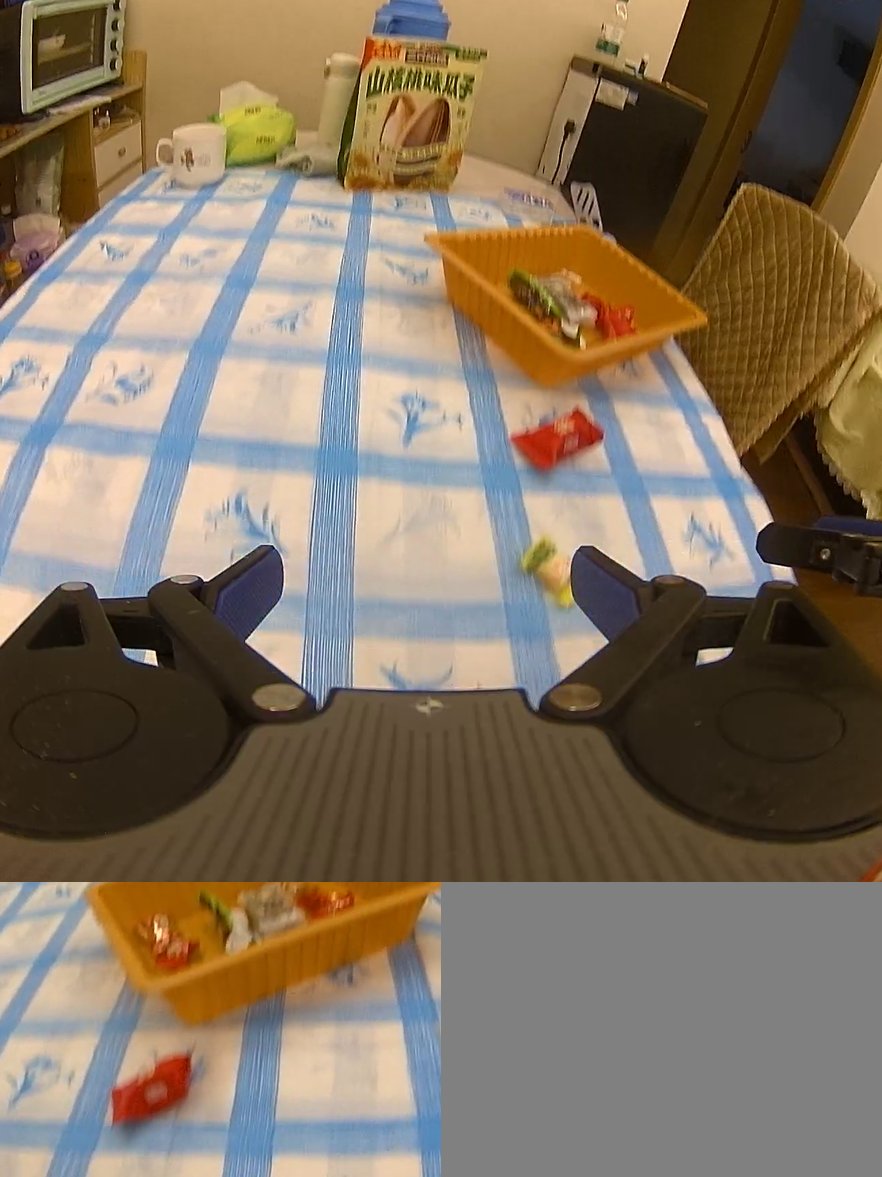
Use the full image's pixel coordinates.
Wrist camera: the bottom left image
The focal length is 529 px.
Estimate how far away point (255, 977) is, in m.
0.39
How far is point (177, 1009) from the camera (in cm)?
39.5
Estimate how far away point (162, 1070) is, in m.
0.34
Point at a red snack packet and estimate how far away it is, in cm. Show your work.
Location: (153, 1089)
Opposite edges: (111, 1117), (192, 1067)
Apparent span = √((192 - 111)² + (1117 - 1067)²) = 95 px
True span ≈ 6.3 cm
Distance = focal length × true span / apparent span = 529 × 6.3 / 95 = 35.1 cm
